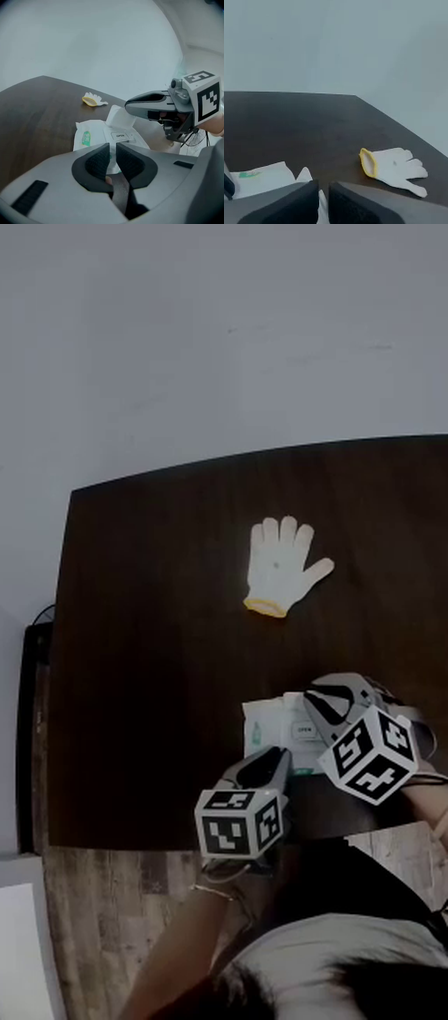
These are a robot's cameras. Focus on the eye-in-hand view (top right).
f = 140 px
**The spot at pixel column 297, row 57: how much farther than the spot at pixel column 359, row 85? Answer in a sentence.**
Along the optical axis, the spot at pixel column 297, row 57 lies beyond the spot at pixel column 359, row 85 by 22.6 cm.

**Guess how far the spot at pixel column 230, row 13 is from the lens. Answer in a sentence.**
The range from the camera to the spot at pixel column 230, row 13 is 63.2 cm.

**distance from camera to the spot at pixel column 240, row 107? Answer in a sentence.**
In camera coordinates, the spot at pixel column 240, row 107 has a depth of 36.2 cm.

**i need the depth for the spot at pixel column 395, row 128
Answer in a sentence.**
From the look of it, the spot at pixel column 395, row 128 is 57.4 cm from the camera.

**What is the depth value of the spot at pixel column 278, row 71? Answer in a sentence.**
The spot at pixel column 278, row 71 is at a depth of 101.7 cm.

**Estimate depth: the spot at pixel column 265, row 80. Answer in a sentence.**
The camera sees the spot at pixel column 265, row 80 at a depth of 98.2 cm.

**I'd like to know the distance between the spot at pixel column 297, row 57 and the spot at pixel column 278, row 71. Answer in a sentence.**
Between the spot at pixel column 297, row 57 and the spot at pixel column 278, row 71, the distance is 19.3 cm.

